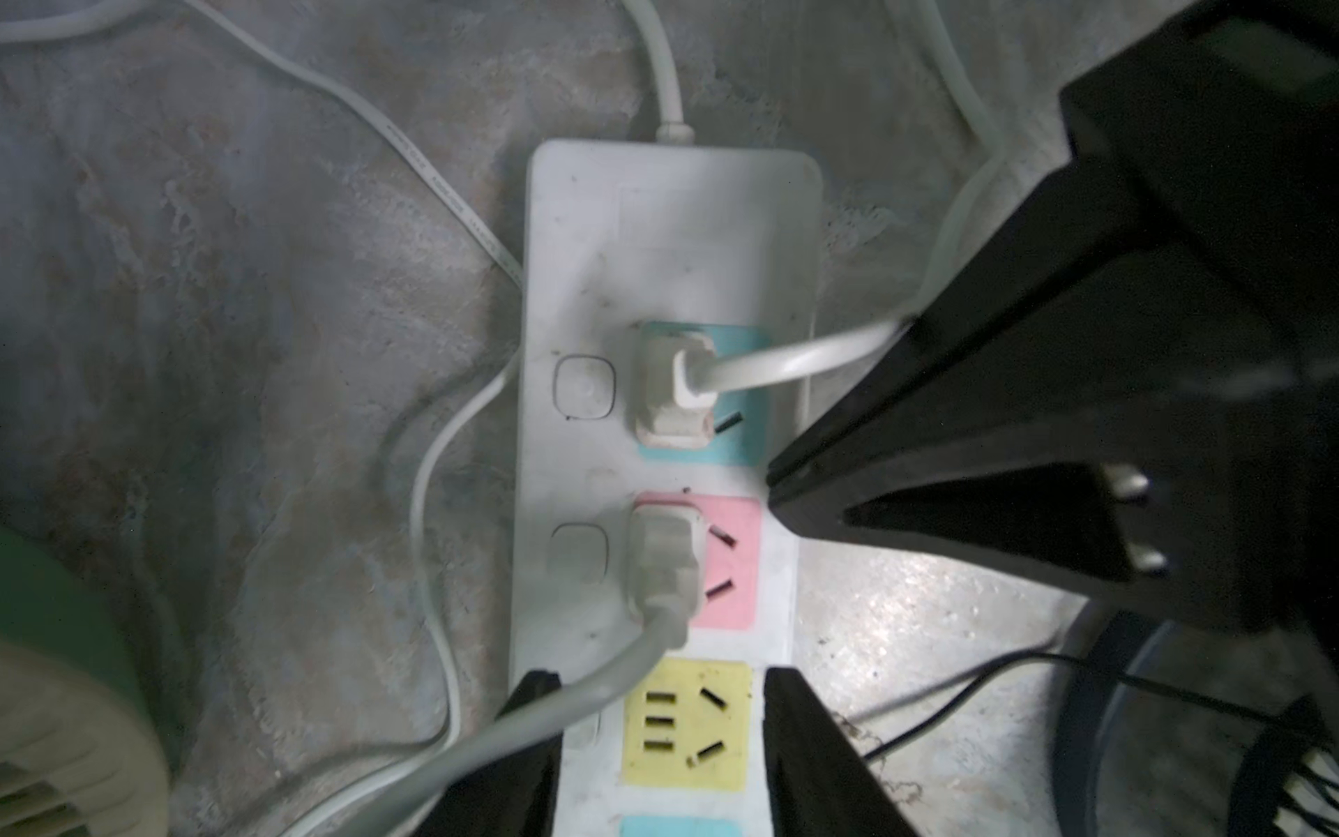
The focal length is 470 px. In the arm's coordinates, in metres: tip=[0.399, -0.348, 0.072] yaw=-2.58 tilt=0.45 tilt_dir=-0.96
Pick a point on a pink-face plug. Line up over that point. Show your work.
Pink-face plug: pixel (664, 566)
Where the gripper would land: (666, 585)
Gap right in the picture ≈ 0.000 m
Gap up in the picture ≈ 0.019 m
Picture right, in the arm's axes = (cos(yaw), sin(yaw)) = (cos(-2.58), sin(-2.58)) = (-0.846, -0.533)
Picture up, in the arm's axes = (-sin(yaw), cos(yaw)) = (0.533, -0.846)
Move = gap right × picture right + gap up × picture up = 0.000 × (-0.846, -0.533) + 0.019 × (0.533, -0.846) = (0.010, -0.016) m
Target = tip + move = (0.399, -0.348) + (0.010, -0.016) = (0.409, -0.364) m
Length of the move = √(0.010² + (-0.016)²) = 0.019 m
Already lined up (within 0.02 m)? 0.019 < 0.02, so yes
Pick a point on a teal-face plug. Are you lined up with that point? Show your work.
Teal-face plug: pixel (671, 390)
Where the gripper would land: (666, 585)
Gap right in the picture ≈ 0.002 m
Gap up in the picture ≈ 0.056 m
Picture right, in the arm's axes = (cos(yaw), sin(yaw)) = (cos(-2.58), sin(-2.58)) = (-0.846, -0.533)
Picture up, in the arm's axes = (-sin(yaw), cos(yaw)) = (0.533, -0.846)
Move = gap right × picture right + gap up × picture up = 0.002 × (-0.846, -0.533) + 0.056 × (0.533, -0.846) = (0.028, -0.048) m
Target = tip + move = (0.399, -0.348) + (0.028, -0.048) = (0.427, -0.396) m
Length of the move = √(0.028² + (-0.048)²) = 0.056 m
Lined up (within 0.02 m)? 0.056 ≥ 0.02, so no
